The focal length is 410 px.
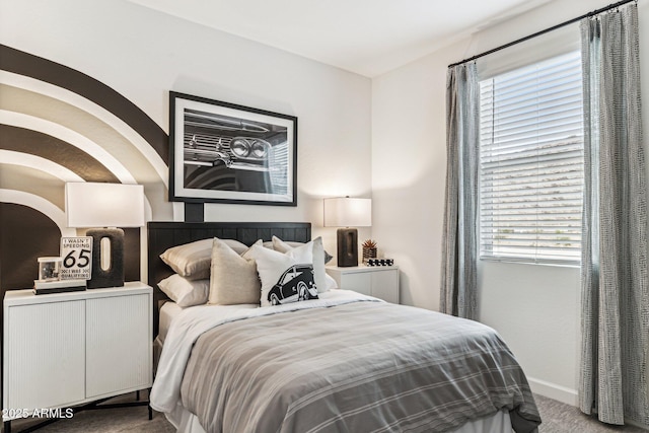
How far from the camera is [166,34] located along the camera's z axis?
3.06 m

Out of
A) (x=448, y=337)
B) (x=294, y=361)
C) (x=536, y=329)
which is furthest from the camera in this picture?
(x=536, y=329)

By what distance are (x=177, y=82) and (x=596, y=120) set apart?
289 centimetres

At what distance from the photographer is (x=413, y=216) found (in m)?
3.90

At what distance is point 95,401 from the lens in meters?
2.41

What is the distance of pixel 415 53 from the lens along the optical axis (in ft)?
12.3

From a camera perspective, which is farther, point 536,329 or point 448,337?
point 536,329

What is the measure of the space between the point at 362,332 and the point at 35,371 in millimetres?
1770

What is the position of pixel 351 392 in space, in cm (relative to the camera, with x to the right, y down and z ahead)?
(10, 65, 152)

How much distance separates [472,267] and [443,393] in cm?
174

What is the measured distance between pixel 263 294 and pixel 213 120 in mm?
1513

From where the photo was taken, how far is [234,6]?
2965 mm

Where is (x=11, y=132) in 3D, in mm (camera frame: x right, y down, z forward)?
(-1899, -511, 2498)

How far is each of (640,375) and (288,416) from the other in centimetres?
219

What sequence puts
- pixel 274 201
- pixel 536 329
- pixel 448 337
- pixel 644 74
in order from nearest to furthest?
1. pixel 448 337
2. pixel 644 74
3. pixel 536 329
4. pixel 274 201

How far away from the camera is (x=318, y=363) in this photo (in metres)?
1.61

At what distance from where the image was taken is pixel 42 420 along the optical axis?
2430mm

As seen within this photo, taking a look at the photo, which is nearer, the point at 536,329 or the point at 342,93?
the point at 536,329

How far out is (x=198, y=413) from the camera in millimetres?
1863

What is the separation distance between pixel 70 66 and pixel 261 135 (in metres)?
1.42

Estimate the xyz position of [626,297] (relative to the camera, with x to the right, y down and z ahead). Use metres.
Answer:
(1.79, 0.48, 2.45)

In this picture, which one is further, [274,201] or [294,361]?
[274,201]

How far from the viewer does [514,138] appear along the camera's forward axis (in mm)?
3131
